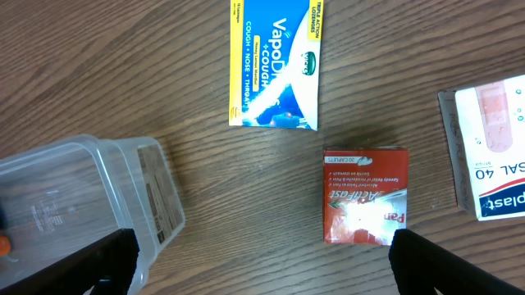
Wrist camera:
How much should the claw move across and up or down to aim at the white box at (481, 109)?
169 mm to the right, 13 mm up
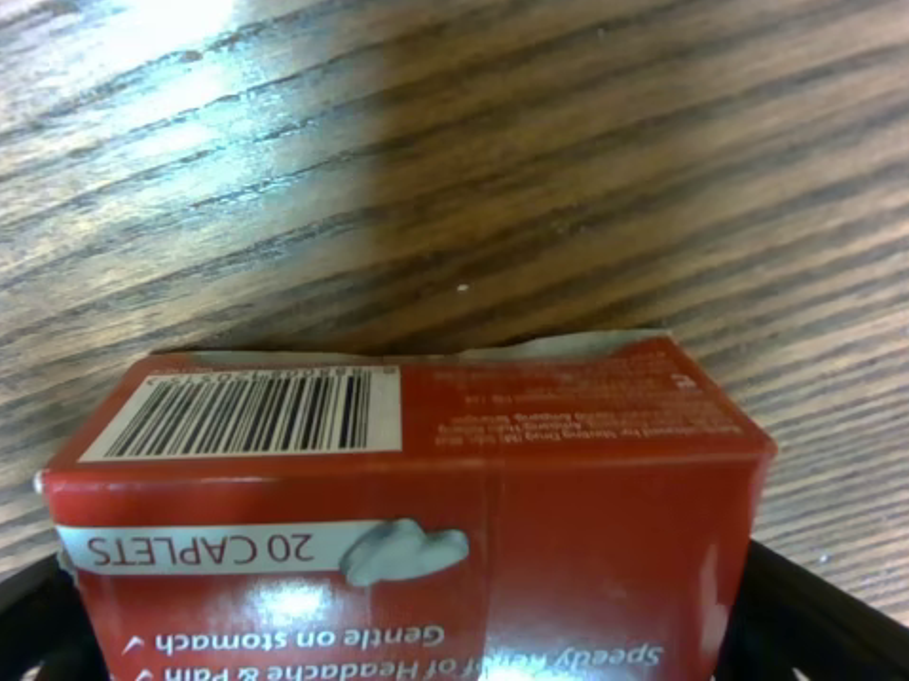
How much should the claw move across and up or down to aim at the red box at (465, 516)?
6 mm to the right, 31 mm up
